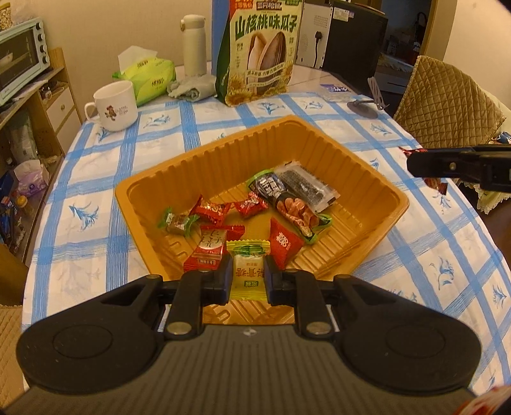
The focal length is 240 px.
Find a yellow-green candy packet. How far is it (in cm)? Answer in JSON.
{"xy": [247, 271], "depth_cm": 13.7}
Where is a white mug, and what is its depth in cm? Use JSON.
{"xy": [114, 105], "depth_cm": 36.4}
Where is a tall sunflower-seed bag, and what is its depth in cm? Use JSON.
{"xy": [258, 54], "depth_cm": 42.2}
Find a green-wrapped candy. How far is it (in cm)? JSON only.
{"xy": [177, 222], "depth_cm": 26.3}
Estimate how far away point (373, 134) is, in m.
0.456
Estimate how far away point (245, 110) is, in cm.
47.3
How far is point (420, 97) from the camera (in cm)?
70.2
